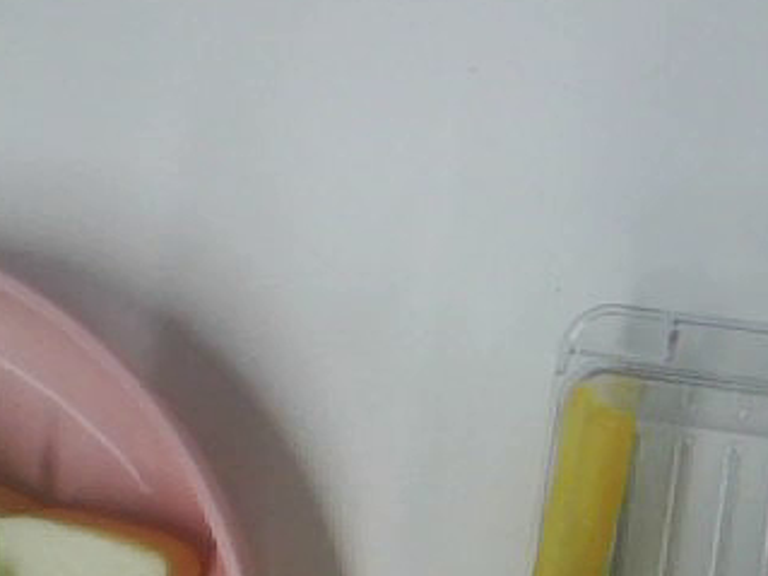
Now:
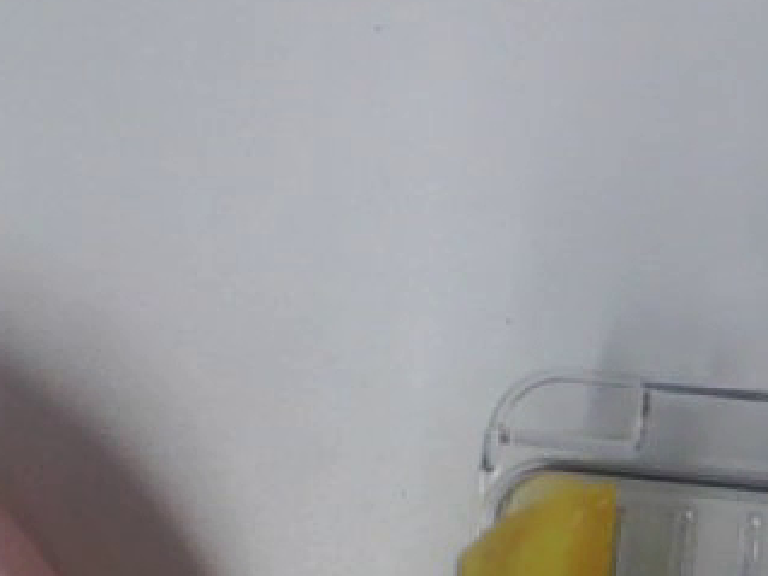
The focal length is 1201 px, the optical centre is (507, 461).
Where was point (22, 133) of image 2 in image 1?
[186, 133]
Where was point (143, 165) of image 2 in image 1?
[279, 161]
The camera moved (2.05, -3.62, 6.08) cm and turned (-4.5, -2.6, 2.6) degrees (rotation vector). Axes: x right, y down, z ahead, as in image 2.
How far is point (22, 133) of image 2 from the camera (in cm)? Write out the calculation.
Match in image 1: (186, 133)
Lens distortion: small
Without the rotation = (186, 133) rotated by (4.5, 2.6, -2.6) degrees = (220, 48)
Parallax in x = 220 - 22 = 198 px
Pixels from centre = 220 - 507 = -287 px
Depth = (focal length × move right - pixels from centre × move ahead) / parallax = (1201 × 2.05 - (-287) × 6.08) / 198 = (2462.05 - (-1744.96)) / 198 = 4207.01 / 198 = 21.2 cm
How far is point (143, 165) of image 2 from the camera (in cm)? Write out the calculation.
Match in image 1: (279, 161)
Lens distortion: small
Without the rotation = (279, 161) rotated by (4.5, 2.6, -2.6) degrees = (315, 71)
Parallax in x = 315 - 143 = 172 px
Pixels from centre = 315 - 507 = -192 px
Depth = (focal length × move right - pixels from centre × move ahead) / parallax = (1201 × 2.05 - (-192) × 6.08) / 172 = (2462.05 - (-1167.36)) / 172 = 3629.41 / 172 = 21.1 cm
